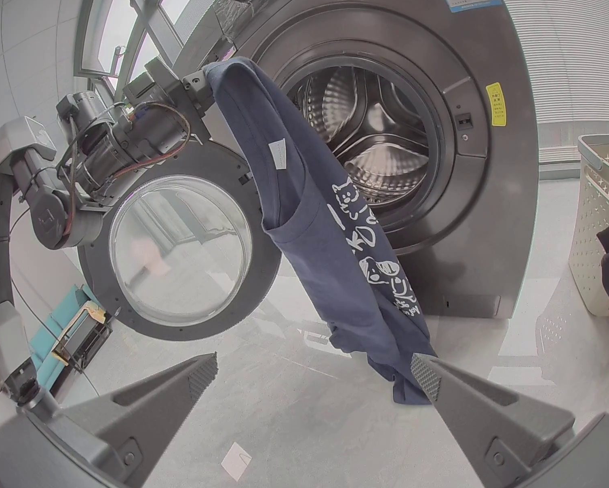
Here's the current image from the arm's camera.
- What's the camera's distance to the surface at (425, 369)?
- It's about 8.4 centimetres away.
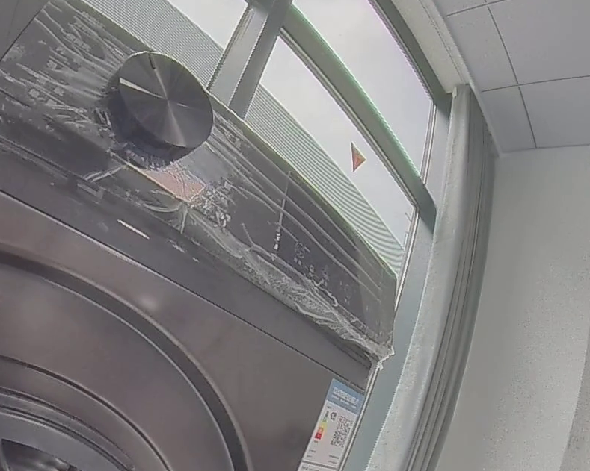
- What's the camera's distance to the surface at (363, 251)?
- It's about 36.2 centimetres away.
